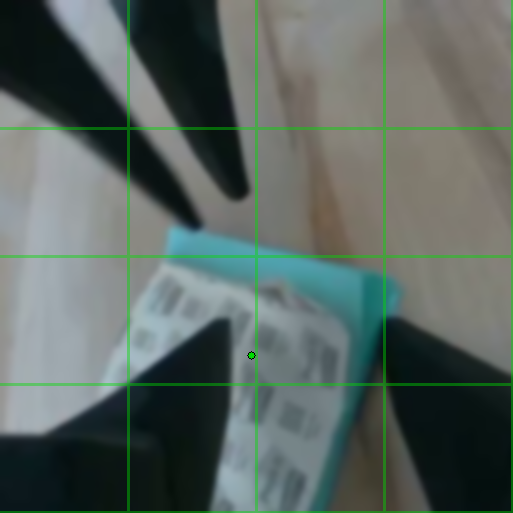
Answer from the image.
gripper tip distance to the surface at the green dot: 0.015 metres
